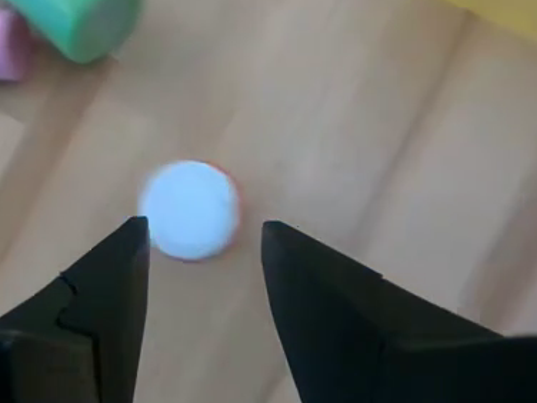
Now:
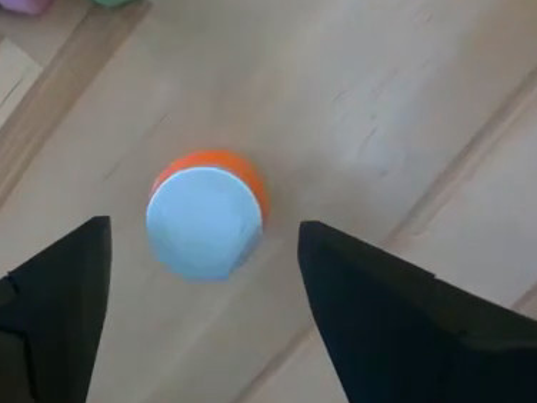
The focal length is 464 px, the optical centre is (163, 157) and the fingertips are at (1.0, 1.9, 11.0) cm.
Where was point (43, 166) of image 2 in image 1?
[38, 214]
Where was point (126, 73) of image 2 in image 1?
[103, 120]
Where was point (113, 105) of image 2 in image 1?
[95, 149]
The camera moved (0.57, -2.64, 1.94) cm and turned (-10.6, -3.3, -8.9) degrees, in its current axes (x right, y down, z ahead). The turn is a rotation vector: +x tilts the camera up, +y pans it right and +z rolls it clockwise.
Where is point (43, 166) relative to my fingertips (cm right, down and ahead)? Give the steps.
Match in image 1: (38, 214)
Lens distortion: small
Corrected for the turn = (38, 214) rotated by (10.6, 3.3, 8.9) degrees = (66, 110)
Parallax in y = 110 − 166 = -56 px
Pixels from centre = 110 − 157 = -47 px
Depth = (focal length × move down − pixels from centre × move ahead) / parallax = (464 × (-2.64) − (-47) × 1.94) / (-56) = (-1224.96 − (-91.18)) / (-56) = -1133.78 / (-56) = 20.2 cm
Right of the camera = (x − centre x) × depth / focal length = (43 − 163) × 20.2 / 464 = -5.2 cm
Down from the camera = (y − centre y) × depth / focal length = (166 − 157) × 20.2 / 464 = 0.4 cm
From the fingertips = (right, down, depth) − fingertips = (-5.2, 0.4, 20.2) − (1.0, 1.9, 11.0) = (-6.2, -1.5, 9.2) cm
Would closing now pinch that exact spot? no
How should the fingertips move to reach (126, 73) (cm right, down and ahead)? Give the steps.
Match in image 1: (103, 120)
Lens distortion: small
Corrected for the turn = (103, 120) rotated by (10.6, 3.3, 8.9) degrees = (142, 25)
Parallax in y = 25 − 73 = -48 px
Pixels from centre = 25 − 157 = -132 px
Depth = (focal length × move down − pixels from centre × move ahead) / parallax = (464 × (-2.64) − (-132) × 1.94) / (-48) = (-1224.96 − (-256.08)) / (-48) = -968.88 / (-48) = 20.2 cm
Right of the camera = (x − centre x) × depth / focal length = (126 − 163) × 20.2 / 464 = -1.6 cm
Down from the camera = (y − centre y) × depth / focal length = (73 − 157) × 20.2 / 464 = -3.7 cm
From the fingertips = (right, down, depth) − fingertips = (-1.6, -3.7, 20.2) − (1.0, 1.9, 11.0) = (-2.6, -5.6, 9.2) cm
Would closing now pinch that exact spot? no
